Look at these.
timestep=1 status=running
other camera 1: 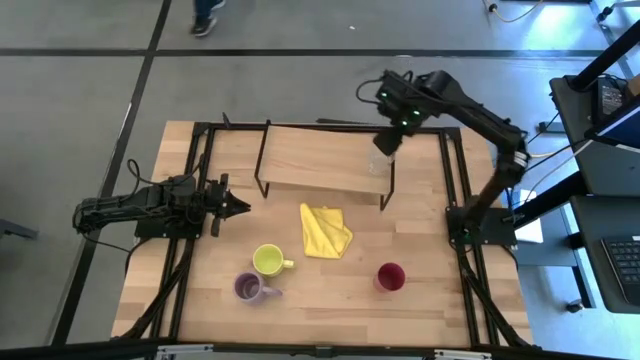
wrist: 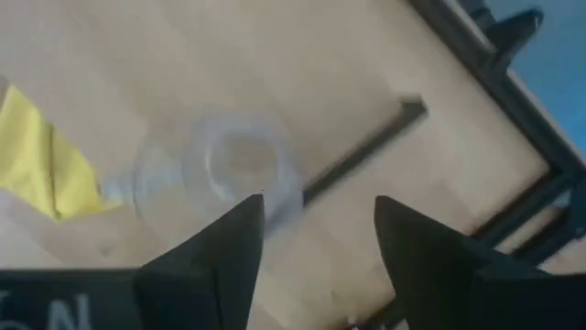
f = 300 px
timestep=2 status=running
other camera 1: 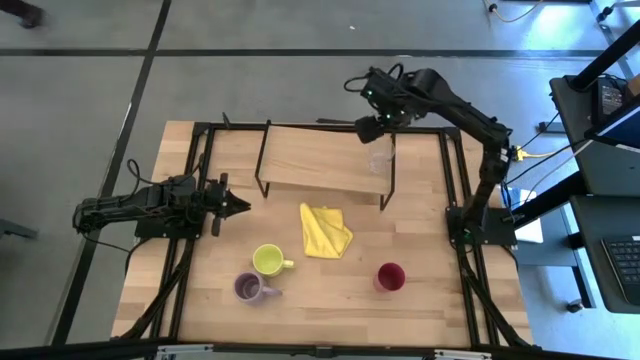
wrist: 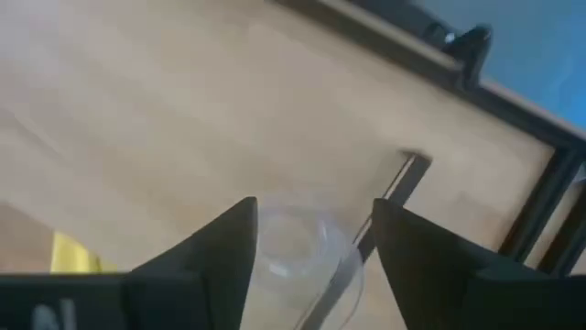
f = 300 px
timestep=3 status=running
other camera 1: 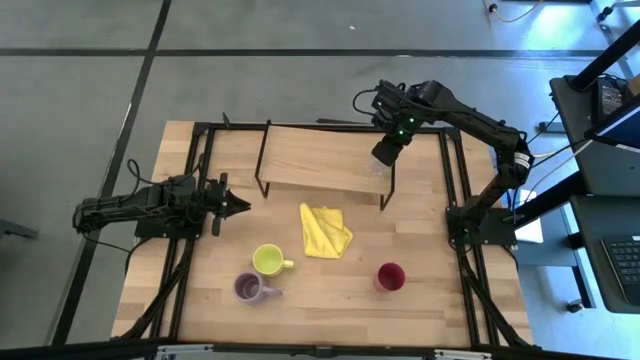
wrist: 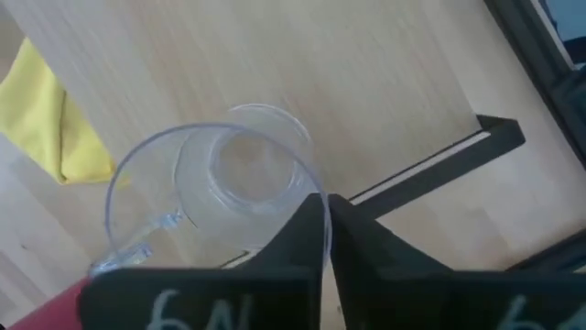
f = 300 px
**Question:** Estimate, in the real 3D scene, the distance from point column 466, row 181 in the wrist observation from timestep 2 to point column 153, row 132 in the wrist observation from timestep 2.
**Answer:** Just about 36 centimeters.

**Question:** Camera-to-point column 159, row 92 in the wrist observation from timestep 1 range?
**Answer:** Point column 159, row 92 in the wrist observation from timestep 1 sits about 20 centimeters away.

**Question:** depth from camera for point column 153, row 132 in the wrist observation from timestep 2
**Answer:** The depth is 23 centimeters.

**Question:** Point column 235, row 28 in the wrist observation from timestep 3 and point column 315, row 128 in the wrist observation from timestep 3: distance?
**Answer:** Straight line: 7 centimeters.

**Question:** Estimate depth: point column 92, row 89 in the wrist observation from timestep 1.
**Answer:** It's 20 centimeters away.

